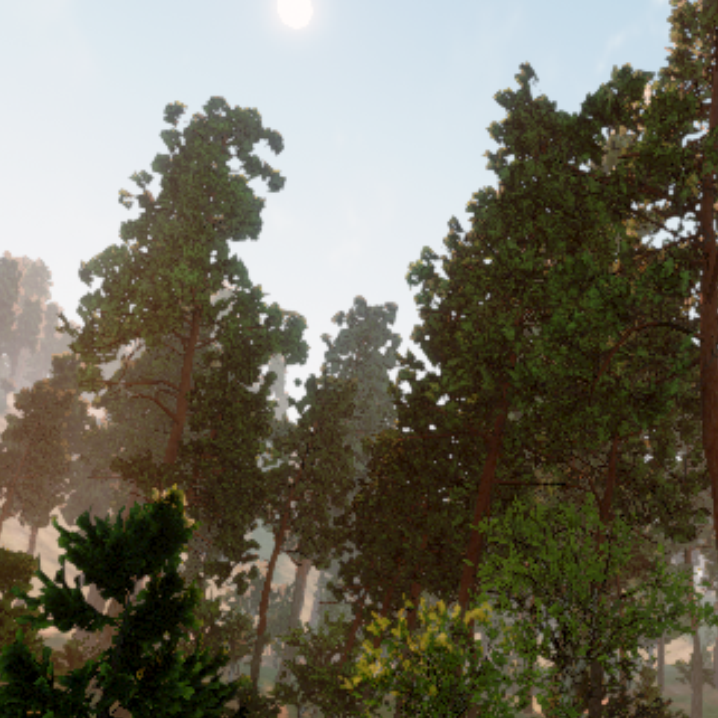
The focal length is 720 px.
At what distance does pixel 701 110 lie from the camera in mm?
45730

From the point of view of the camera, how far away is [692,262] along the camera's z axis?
38.9 meters

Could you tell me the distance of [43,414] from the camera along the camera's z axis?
7524cm

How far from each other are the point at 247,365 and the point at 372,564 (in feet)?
64.0

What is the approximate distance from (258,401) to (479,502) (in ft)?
85.6

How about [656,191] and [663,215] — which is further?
[663,215]

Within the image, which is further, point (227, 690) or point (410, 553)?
point (410, 553)

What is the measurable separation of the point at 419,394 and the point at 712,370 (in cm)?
2019

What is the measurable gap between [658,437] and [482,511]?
46.8 ft

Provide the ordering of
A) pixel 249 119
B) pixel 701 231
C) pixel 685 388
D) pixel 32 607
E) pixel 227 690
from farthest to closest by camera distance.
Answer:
pixel 249 119
pixel 685 388
pixel 701 231
pixel 227 690
pixel 32 607

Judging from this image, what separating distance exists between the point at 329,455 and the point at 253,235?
25.9m

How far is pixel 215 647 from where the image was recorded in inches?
2260

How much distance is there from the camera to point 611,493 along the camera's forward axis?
4411 centimetres

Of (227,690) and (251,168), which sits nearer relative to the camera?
(227,690)

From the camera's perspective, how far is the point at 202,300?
61.3 metres

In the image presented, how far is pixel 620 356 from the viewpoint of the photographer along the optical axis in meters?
36.1

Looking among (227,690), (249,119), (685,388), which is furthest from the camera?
(249,119)

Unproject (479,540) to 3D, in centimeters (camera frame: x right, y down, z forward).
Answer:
(715, 1070, 4064)

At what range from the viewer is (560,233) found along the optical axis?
39257mm

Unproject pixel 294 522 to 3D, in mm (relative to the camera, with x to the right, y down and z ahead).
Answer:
(-5321, 14397, 62999)

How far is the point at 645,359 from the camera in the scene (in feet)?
139

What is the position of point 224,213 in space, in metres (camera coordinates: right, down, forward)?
(-11.41, -12.69, 69.92)

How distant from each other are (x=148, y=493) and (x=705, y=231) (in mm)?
47072
